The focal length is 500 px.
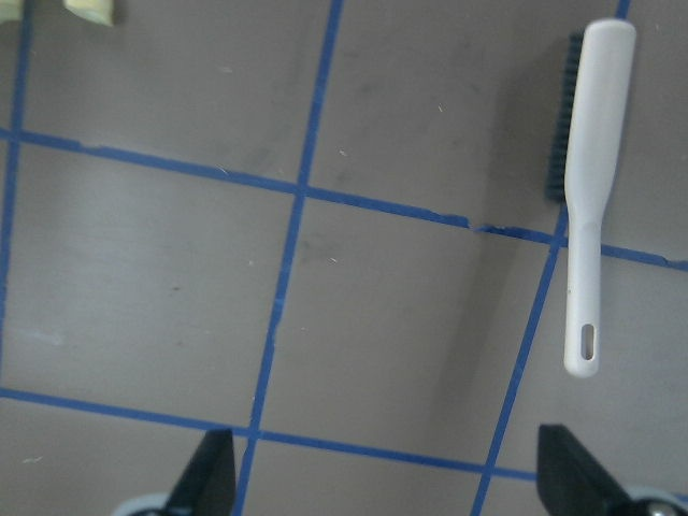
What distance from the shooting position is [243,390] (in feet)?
1.549

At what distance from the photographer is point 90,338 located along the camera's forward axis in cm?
45.6

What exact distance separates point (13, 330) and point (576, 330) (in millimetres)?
483

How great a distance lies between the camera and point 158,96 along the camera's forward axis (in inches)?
16.37

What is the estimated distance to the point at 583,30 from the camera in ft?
1.372

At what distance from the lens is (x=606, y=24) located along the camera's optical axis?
370 millimetres

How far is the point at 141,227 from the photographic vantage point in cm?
43.7

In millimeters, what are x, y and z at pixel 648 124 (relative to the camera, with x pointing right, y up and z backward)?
(267, 119, -438)

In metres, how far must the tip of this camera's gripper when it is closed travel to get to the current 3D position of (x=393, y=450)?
0.358

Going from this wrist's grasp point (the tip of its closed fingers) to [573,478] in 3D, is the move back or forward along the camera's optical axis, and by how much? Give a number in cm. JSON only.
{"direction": "back", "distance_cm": 3.9}

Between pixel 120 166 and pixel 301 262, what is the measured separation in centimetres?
17.5

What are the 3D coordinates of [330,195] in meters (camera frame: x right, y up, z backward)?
(-0.013, 0.057, -0.438)

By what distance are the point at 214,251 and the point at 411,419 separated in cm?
24.7

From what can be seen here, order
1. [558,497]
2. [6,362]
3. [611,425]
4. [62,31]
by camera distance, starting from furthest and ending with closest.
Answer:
[611,425]
[6,362]
[62,31]
[558,497]

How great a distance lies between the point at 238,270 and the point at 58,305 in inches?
6.50

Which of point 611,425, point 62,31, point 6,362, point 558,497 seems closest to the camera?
point 558,497

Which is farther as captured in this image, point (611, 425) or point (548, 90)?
point (611, 425)

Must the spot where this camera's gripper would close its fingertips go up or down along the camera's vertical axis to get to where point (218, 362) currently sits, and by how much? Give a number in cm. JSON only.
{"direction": "down", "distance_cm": 3.8}

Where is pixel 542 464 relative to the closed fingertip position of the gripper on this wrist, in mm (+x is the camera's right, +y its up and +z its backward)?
(43, 0, 20)

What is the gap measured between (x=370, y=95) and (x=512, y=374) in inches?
11.51

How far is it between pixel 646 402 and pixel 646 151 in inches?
9.66

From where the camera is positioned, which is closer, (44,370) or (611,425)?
(44,370)

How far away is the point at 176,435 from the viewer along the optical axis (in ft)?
1.571

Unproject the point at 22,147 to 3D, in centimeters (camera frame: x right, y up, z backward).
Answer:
(-27.3, 9.5, -42.0)

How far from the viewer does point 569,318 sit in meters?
0.388

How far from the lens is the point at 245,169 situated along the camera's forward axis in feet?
1.414

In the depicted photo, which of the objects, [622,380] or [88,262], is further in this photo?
[622,380]
